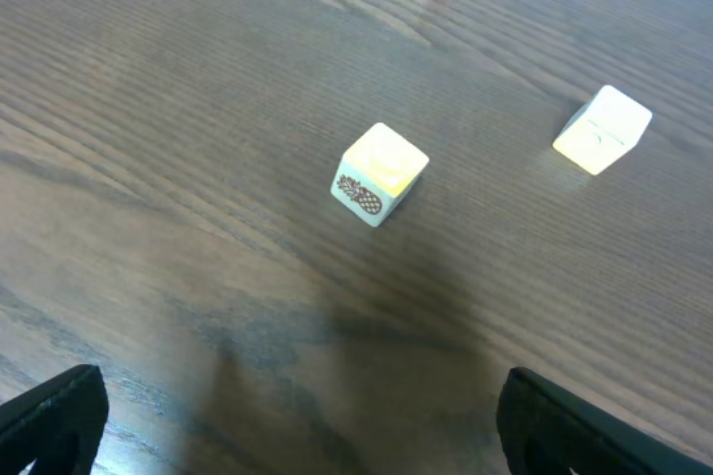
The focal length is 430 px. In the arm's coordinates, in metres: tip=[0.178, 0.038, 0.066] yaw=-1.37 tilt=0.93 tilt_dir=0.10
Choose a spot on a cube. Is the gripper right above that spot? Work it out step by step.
Cube: at (382, 165)
Spot straight below the gripper: (267, 416)
Gap right in the picture ≈ 0.043 m
Gap up in the picture ≈ 0.099 m
Picture right, in the arm's axes = (cos(yaw), sin(yaw)) = (cos(-1.37), sin(-1.37)) = (0.199, -0.980)
Picture up, in the arm's axes = (-sin(yaw), cos(yaw)) = (0.980, 0.199)
Move = gap right · picture right + gap up · picture up = 0.043 · (0.199, -0.980) + 0.099 · (0.980, 0.199) = (0.106, -0.022) m
New position = tip + move = (0.178, 0.038) + (0.106, -0.022) = (0.284, 0.016) m
Length of the move = √(0.106² + (-0.022)²) = 0.108 m
Lined up (within 0.02 m)? 0.108 ≥ 0.02, so no
